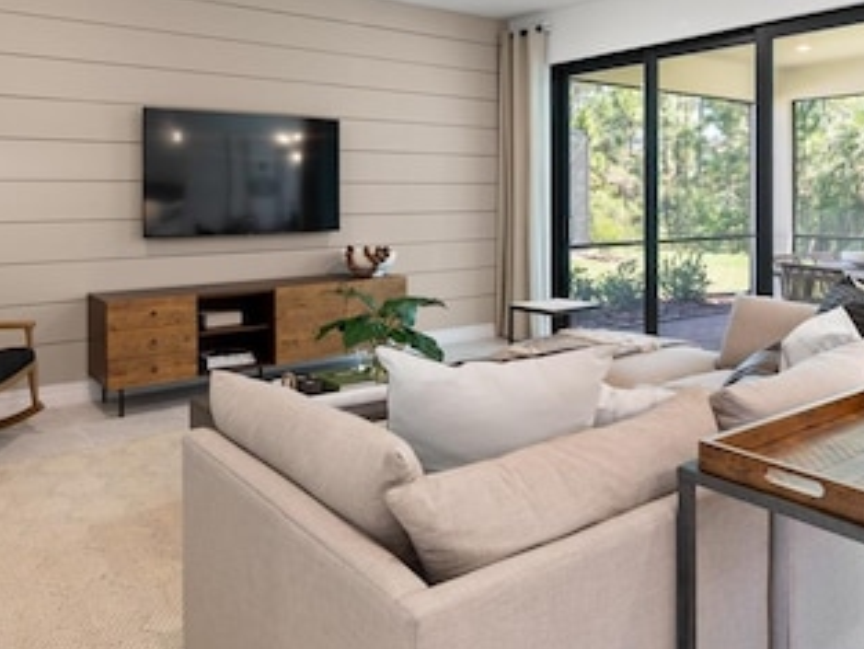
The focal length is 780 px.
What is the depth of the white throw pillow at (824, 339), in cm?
252.7
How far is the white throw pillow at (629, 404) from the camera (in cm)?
193.6
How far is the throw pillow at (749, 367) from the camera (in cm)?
282.6
